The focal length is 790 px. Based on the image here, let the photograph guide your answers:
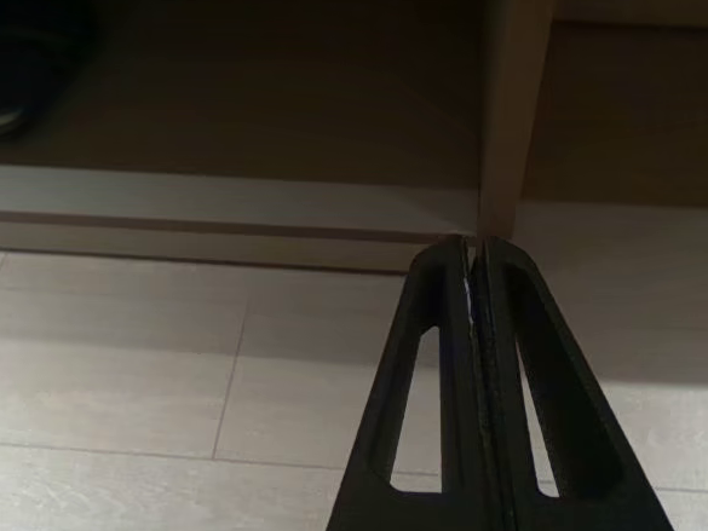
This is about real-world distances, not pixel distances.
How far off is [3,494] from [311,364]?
1.090 feet

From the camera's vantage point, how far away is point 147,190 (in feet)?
3.084

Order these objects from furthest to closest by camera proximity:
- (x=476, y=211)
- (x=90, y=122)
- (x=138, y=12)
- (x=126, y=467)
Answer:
1. (x=138, y=12)
2. (x=90, y=122)
3. (x=476, y=211)
4. (x=126, y=467)

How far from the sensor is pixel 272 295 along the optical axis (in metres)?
0.934

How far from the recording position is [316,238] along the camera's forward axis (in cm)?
90.4

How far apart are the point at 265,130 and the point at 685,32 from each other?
683 millimetres

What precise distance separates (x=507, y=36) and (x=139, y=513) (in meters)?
0.563

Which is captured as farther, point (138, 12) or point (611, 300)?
point (138, 12)

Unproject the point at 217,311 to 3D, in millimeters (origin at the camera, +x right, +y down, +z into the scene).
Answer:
(-154, 53, 923)

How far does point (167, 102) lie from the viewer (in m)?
1.042

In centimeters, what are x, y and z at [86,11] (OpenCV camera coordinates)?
(-36.0, -34.6, 111.2)

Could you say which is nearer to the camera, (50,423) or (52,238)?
(50,423)

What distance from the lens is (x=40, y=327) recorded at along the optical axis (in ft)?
3.020

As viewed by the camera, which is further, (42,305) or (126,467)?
(42,305)

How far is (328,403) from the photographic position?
0.841 meters

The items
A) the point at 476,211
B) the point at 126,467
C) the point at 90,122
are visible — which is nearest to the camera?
the point at 126,467

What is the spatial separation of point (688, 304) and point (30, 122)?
823 mm

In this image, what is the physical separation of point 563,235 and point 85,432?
1.947 ft

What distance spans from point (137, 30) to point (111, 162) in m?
0.266

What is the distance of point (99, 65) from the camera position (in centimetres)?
109.6

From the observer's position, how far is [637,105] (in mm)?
1105

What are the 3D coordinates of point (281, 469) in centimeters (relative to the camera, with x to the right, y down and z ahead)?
(-7.0, 20.5, 79.5)

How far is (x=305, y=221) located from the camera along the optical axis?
89.9 centimetres
